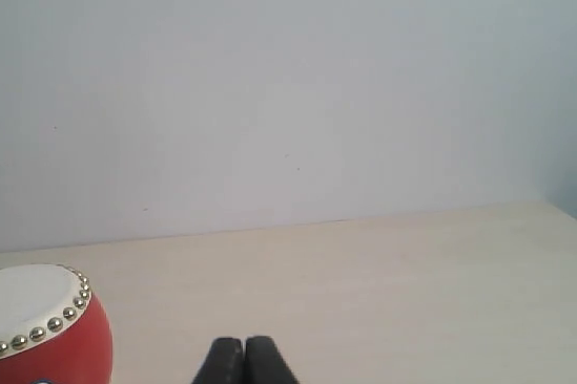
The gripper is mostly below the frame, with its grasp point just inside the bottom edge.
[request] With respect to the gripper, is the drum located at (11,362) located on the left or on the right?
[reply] Left
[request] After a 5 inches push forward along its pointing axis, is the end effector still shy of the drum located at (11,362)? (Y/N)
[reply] Y
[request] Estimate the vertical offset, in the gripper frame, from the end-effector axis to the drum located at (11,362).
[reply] Down 4.9 inches
